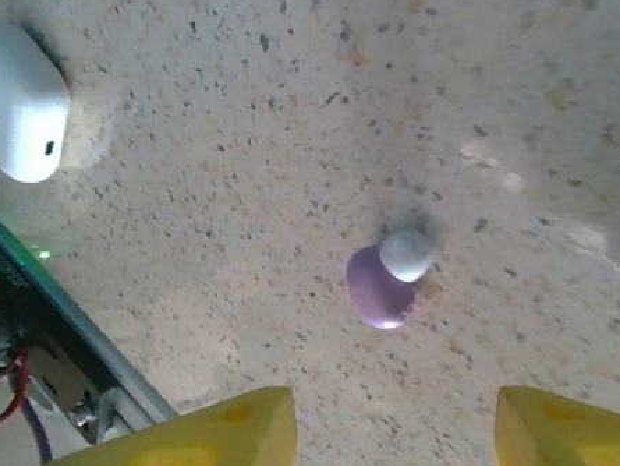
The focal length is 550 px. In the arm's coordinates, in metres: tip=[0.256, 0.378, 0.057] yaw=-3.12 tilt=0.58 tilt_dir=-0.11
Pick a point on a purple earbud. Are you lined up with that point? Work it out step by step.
Purple earbud: at (385, 282)
Going straight down, the gripper lands at: (500, 294)
Error right in the picture: about -0.025 m
Error up in the picture: about 0.002 m
Picture right, in the arm's axes = (cos(yaw), sin(yaw)) = (cos(-3.12), sin(-3.12)) = (-1.000, -0.022)
Picture up, in the arm's axes = (-sin(yaw), cos(yaw)) = (0.022, -1.000)
Move = error right * picture right + error up * picture up = -0.025 * (-1.000, -0.022) + 0.002 * (0.022, -1.000) = (0.025, -0.001) m
Goal = tip + move = (0.256, 0.378) + (0.025, -0.001) = (0.281, 0.377) m
Distance to move = sqrt(0.025^2 + (-0.001)^2) = 0.025 m
Lined up (within 0.02 m)? 0.025 >= 0.02, so no
